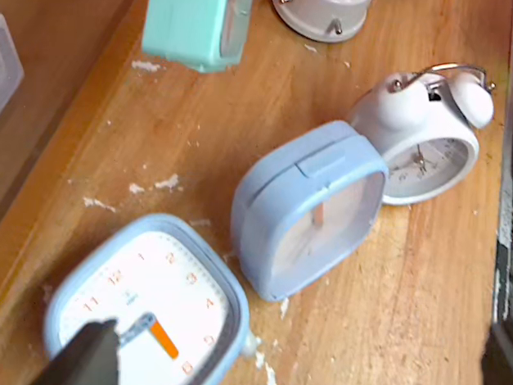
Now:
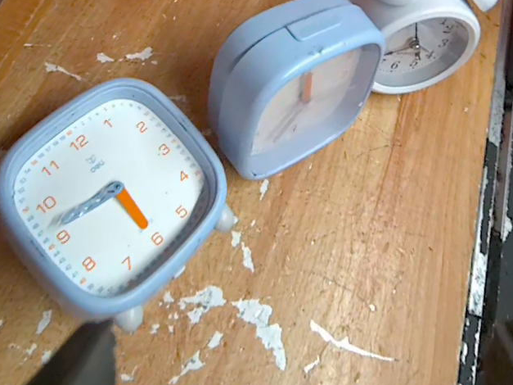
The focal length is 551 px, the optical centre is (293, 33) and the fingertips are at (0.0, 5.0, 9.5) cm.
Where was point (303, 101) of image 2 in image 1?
[316, 225]
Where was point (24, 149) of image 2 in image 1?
[67, 288]
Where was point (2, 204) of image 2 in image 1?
[49, 341]
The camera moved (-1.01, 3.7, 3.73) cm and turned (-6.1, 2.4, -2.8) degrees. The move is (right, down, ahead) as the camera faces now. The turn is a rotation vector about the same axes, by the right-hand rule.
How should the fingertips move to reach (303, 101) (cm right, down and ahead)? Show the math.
In image 1: (316, 225)
Lens distortion: small, but non-square pixels can throw off triangulation
Estimated depth ~ 30.1 cm
Right of the camera ~ 0.5 cm
Down from the camera ~ 3.5 cm
Offset = (right, down, depth) - fingertips = (0.5, 3.5, 30.1) - (0.0, 5.0, 9.5) = (0.5, -1.5, 20.6) cm
If I closed now, would that point be between the fingertips? no
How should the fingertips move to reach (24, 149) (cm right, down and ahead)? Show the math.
In image 1: (67, 288)
Lens distortion: small, but non-square pixels can throw off triangulation
Estimated depth ~ 24.9 cm
Right of the camera ~ -12.2 cm
Down from the camera ~ 4.9 cm
Offset = (right, down, depth) - fingertips = (-12.2, 4.9, 24.9) - (0.0, 5.0, 9.5) = (-12.2, -0.1, 15.4) cm
If I closed now, would that point be between the fingertips? no
